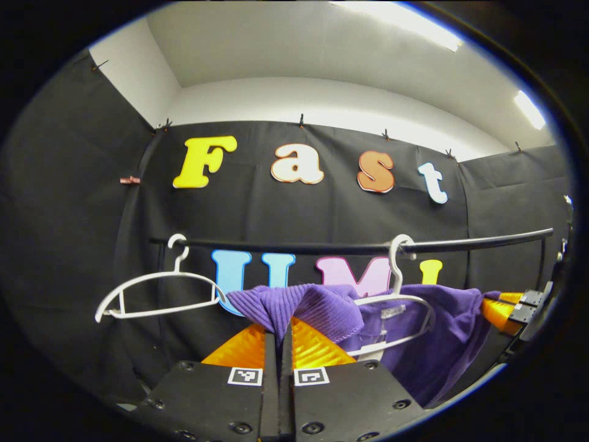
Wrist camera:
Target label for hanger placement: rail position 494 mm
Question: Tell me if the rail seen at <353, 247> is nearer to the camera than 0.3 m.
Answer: yes

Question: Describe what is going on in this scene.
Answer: A two-fingered gripper is at a purple garment near a dark horizontal rail with white hangers on it. Behind it, black cloth covers the wall and is decorated with large colorful letters. Bright ceiling lights are visible at the top of the view.

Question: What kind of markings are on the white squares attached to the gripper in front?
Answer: They have black, blocky marker patterns on a white background.

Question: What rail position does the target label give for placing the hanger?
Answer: The label gives a rail position of 494 mm.

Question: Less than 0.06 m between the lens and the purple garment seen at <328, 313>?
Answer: no

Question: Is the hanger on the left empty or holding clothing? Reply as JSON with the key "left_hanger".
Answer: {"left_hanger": "empty"}

